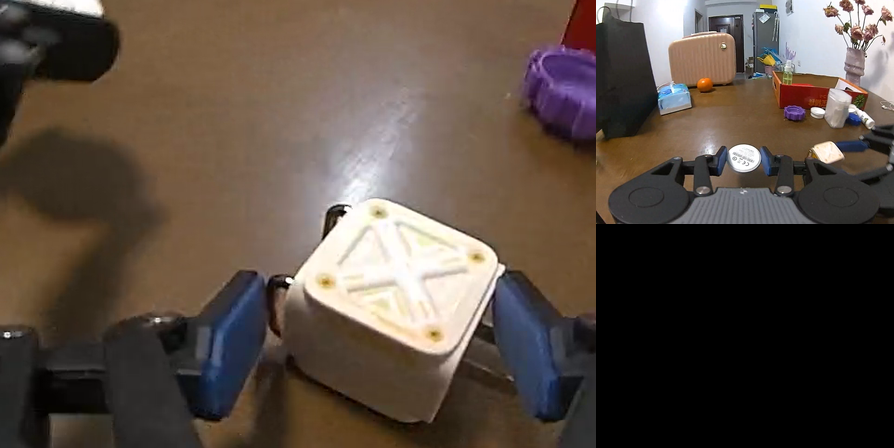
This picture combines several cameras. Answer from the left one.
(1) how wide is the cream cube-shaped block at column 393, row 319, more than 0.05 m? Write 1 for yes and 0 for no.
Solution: 0
